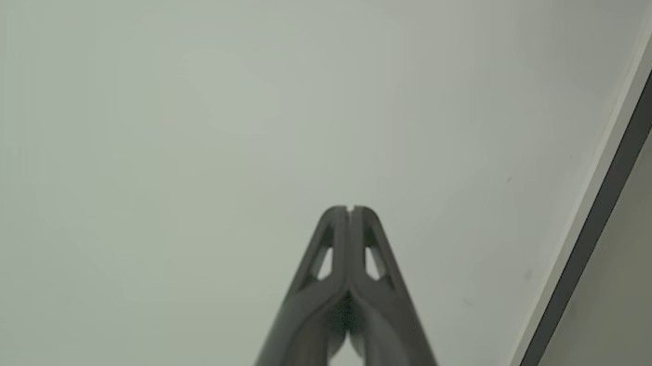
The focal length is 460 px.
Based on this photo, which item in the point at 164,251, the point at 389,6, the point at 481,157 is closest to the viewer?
the point at 389,6

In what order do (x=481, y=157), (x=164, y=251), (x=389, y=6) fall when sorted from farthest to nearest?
(x=164, y=251), (x=481, y=157), (x=389, y=6)

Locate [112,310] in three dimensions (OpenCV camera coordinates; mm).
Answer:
(-402, 240, 875)

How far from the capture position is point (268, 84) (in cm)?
65.0

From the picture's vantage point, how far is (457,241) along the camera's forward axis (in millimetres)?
780

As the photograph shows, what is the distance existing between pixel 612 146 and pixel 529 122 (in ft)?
0.459

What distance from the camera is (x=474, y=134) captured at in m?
0.680

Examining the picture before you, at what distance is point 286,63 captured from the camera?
2.081 ft

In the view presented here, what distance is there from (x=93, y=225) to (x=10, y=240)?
0.507 ft

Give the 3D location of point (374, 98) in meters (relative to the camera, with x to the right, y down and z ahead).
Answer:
(0.069, -0.123, 0.655)

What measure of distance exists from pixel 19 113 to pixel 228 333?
51.5cm

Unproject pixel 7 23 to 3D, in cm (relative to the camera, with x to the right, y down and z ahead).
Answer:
(-41.9, -21.1, 61.9)

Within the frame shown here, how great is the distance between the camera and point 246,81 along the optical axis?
0.649 m

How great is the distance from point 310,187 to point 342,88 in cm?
17.0

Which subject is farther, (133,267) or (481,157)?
(133,267)

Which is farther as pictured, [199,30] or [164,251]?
[164,251]

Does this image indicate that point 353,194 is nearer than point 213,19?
No

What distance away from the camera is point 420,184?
72.4cm

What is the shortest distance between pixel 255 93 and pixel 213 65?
0.066m

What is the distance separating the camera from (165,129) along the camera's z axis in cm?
69.0

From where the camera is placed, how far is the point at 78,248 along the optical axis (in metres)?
0.805

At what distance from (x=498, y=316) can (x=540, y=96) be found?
447 millimetres

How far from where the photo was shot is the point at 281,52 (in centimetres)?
62.8
